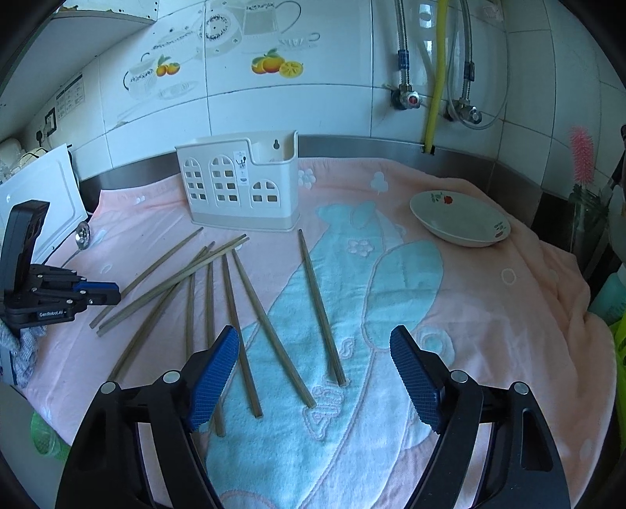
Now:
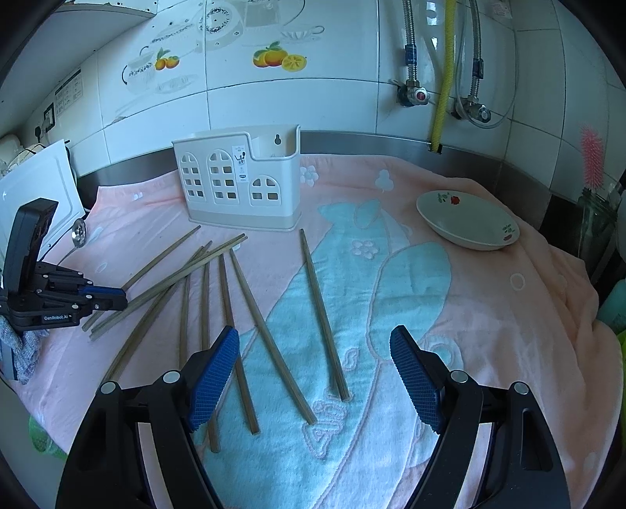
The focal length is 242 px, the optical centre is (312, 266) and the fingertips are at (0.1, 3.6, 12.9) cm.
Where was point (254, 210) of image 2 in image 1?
[254, 211]
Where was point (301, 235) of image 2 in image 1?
[299, 235]
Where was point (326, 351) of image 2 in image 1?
[324, 342]
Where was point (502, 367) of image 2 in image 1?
[492, 357]
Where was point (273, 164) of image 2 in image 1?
[272, 168]
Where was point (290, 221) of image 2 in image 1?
[289, 222]
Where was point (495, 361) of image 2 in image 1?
[485, 350]
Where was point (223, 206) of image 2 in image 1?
[225, 208]
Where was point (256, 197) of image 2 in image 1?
[256, 200]
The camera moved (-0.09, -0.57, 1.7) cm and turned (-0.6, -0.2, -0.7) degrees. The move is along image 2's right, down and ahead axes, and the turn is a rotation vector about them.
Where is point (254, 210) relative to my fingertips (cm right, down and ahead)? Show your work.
Same point in image 1: (254, 211)
Lens distortion: small
Without the rotation = (254, 211) rotated by (0.6, 0.2, 0.7) degrees = (255, 208)
Disparity in y = 208 - 210 = -2 px, too small to triangulate
Depth: about 32.2 cm
Right of the camera: about -8.1 cm
Down from the camera: about -7.8 cm
From the fingertips = (right, down, depth) - fingertips = (-8.1, -7.8, 32.2) - (0.1, 3.6, 12.9) = (-8.2, -11.4, 19.3) cm
Would closing now pinch that exact spot? no
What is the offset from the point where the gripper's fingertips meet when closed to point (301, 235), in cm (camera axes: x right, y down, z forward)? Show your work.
Same point in image 1: (299, 235)
Lens distortion: small
Without the rotation = (299, 235) rotated by (0.6, 0.2, 0.7) degrees = (300, 232)
Disparity in y = 232 - 235 = -3 px, too small to triangulate
Depth: about 32.8 cm
Right of the camera = (x - centre x) * depth / focal length = (301 - 312) * 32.8 / 242 = -1.5 cm
Down from the camera = (y - centre y) * depth / focal length = (235 - 266) * 32.8 / 242 = -4.2 cm
From the fingertips = (right, down, depth) - fingertips = (-1.5, -4.2, 32.8) - (0.1, 3.6, 12.9) = (-1.6, -7.8, 19.9) cm
Would closing now pinch that exact spot? no
